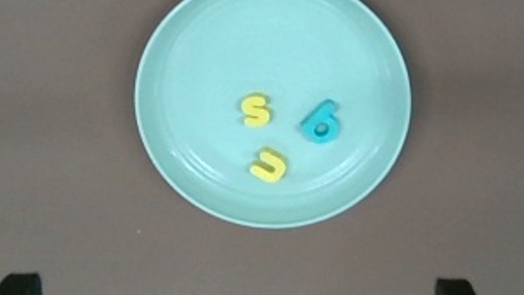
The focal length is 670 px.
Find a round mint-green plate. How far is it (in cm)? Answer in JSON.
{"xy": [281, 37], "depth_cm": 48.6}
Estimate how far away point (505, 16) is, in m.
0.482
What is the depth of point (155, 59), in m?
0.479
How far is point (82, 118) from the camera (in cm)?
51.7
